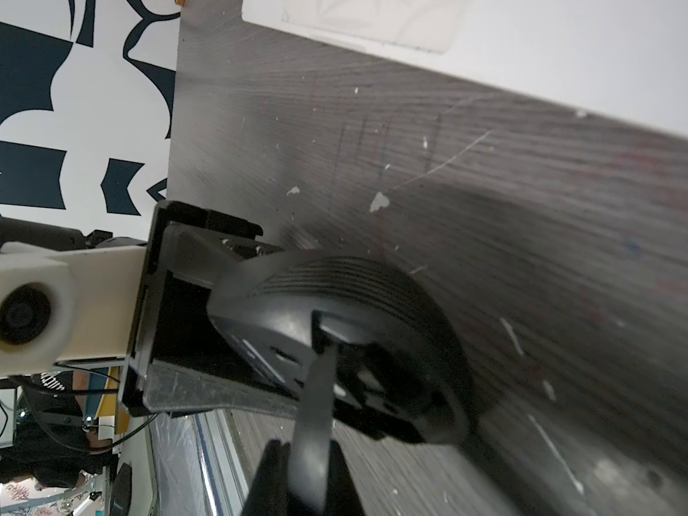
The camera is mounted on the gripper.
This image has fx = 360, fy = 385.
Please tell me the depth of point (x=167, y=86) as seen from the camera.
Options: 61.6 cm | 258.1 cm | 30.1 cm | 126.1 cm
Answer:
61.6 cm
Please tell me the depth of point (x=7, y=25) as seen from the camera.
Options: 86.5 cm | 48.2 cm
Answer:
48.2 cm
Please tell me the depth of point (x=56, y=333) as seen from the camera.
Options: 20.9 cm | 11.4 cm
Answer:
11.4 cm
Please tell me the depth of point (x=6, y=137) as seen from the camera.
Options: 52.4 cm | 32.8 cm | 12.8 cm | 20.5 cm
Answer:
52.4 cm
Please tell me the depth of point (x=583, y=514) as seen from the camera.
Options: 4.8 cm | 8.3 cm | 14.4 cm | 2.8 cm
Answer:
8.3 cm
